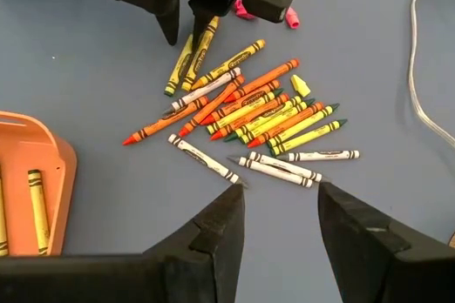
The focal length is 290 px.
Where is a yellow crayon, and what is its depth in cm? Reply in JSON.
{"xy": [183, 59], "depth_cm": 28.5}
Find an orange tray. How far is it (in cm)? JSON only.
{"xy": [13, 136], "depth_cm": 25.0}
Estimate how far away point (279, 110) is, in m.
0.295
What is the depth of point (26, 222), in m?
0.248
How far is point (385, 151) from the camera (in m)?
0.314
